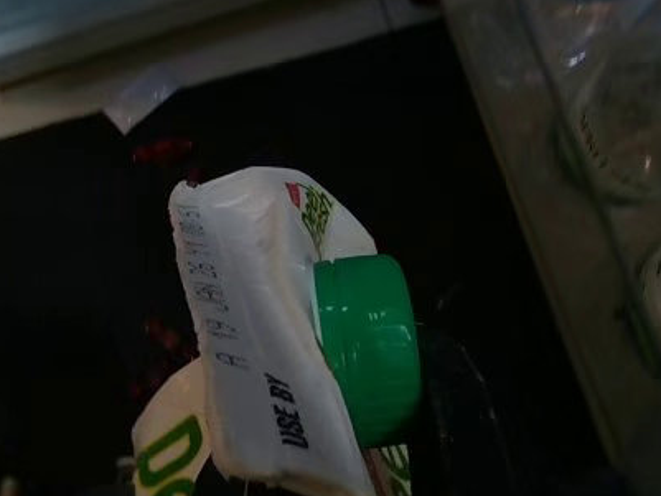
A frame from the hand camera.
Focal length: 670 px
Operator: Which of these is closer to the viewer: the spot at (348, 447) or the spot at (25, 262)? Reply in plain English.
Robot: The spot at (348, 447), I think.
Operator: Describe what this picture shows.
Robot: A crumpled white carton with a green cap and a printed use-by date is seen against a dark background, with small red bits behind it and clear round items off to the right.
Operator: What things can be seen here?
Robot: A carton with a cap, a clear scrap, small red bits, clear round items
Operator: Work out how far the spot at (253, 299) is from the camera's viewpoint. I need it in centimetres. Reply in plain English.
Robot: About 8.0 centimetres.
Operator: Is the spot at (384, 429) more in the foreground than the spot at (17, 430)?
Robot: Yes
